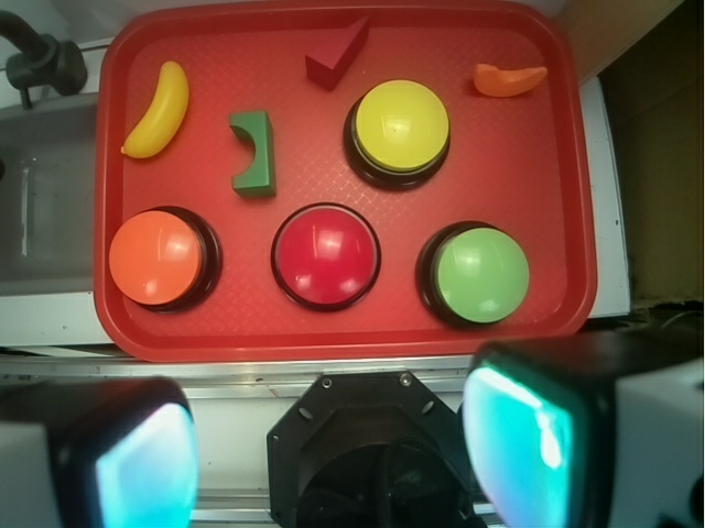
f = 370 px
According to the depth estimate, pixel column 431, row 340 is 296 mm from the camera.
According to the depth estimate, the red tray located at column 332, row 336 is 307 mm from the camera.
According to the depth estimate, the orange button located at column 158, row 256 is 274 mm from the camera.
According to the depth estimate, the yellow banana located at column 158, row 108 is 297 mm from the camera.
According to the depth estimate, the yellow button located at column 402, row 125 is 280 mm from the camera.
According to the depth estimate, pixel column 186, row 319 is 309 mm from the camera.
